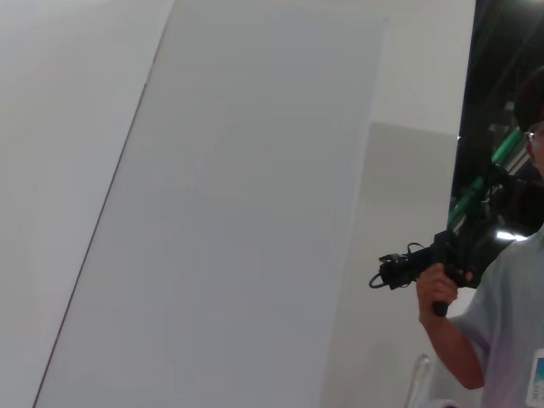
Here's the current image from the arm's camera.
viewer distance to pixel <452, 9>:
225 centimetres
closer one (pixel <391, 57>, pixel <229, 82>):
pixel <229, 82>
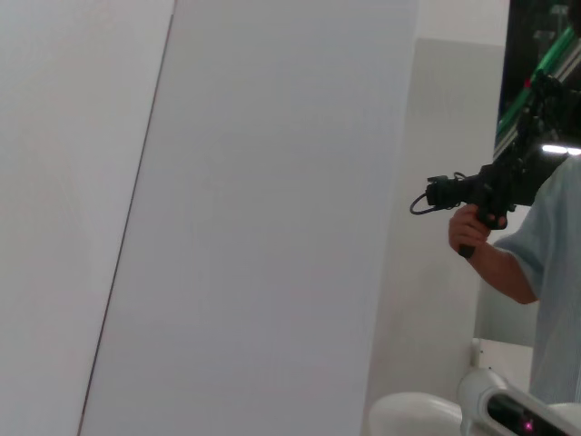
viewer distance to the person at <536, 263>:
107 centimetres
